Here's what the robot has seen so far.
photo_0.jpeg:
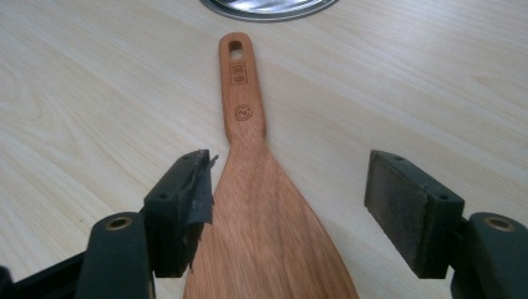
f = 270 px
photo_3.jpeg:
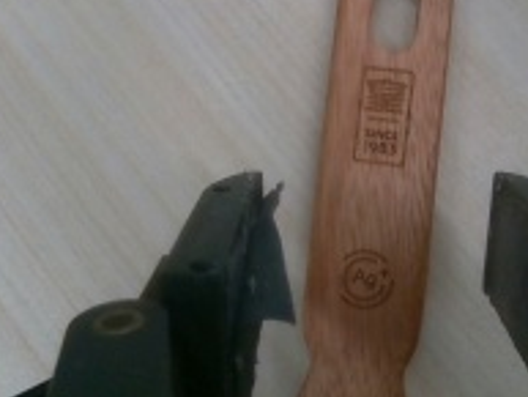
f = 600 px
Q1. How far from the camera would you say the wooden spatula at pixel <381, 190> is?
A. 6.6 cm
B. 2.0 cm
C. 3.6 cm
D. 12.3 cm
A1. D.

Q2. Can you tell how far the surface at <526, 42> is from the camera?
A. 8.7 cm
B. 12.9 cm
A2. B.

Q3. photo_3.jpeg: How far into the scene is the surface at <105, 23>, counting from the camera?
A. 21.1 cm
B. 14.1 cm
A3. B.

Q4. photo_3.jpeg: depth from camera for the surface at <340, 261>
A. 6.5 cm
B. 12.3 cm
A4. B.

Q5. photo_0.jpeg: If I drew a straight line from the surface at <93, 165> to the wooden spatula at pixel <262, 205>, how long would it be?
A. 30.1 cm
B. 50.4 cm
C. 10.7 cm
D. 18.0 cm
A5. C.

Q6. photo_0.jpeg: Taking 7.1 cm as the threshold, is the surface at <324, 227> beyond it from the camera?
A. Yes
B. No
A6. A.

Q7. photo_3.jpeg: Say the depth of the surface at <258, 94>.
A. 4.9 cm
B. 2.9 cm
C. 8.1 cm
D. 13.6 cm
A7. D.

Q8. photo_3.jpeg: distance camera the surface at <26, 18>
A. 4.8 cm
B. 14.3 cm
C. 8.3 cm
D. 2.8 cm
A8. B.

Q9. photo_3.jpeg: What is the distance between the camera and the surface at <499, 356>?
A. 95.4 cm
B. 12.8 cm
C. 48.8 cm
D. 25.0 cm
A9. B.

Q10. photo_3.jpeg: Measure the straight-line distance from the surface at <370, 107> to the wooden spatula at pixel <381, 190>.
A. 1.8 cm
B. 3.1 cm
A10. A.

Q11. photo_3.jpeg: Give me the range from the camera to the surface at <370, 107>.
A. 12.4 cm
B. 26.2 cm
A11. A.

